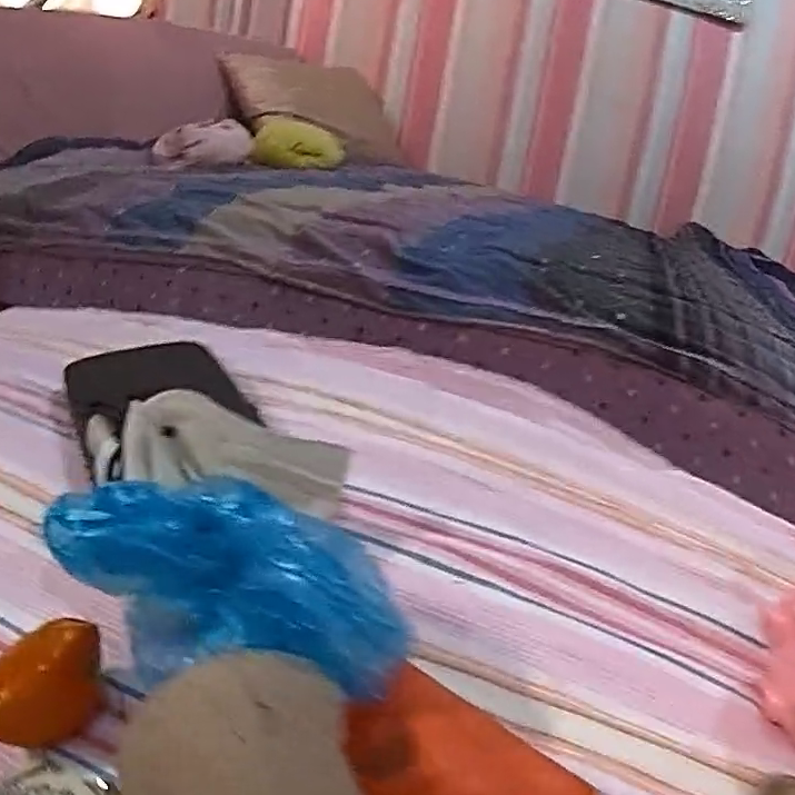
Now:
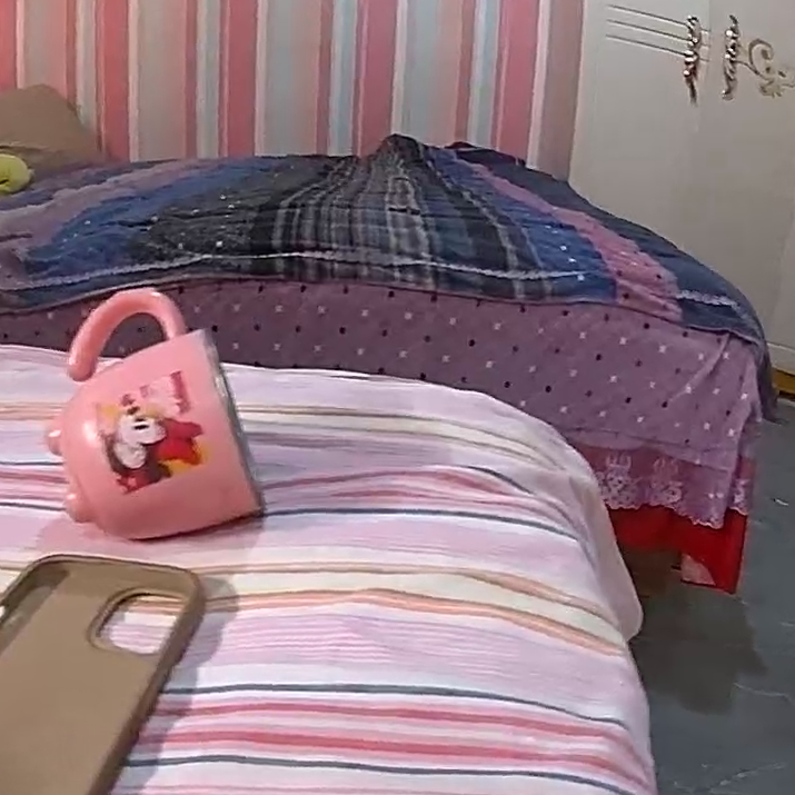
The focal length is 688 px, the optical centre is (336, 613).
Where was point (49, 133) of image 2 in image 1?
[354, 119]
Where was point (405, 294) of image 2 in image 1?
[794, 437]
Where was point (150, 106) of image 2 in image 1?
[458, 122]
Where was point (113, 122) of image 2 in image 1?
[418, 127]
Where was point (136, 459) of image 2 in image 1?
out of view
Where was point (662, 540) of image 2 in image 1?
out of view
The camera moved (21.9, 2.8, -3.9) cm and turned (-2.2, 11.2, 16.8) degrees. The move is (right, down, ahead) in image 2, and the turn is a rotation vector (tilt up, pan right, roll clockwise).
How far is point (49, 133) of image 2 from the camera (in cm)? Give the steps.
Same point in image 1: (354, 119)
Lens distortion: too large to triangulate
Estimated depth ≈ 192.4 cm
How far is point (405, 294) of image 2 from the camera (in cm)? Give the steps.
Same point in image 1: (794, 437)
Lens distortion: too large to triangulate
Estimated depth ≈ 71.2 cm
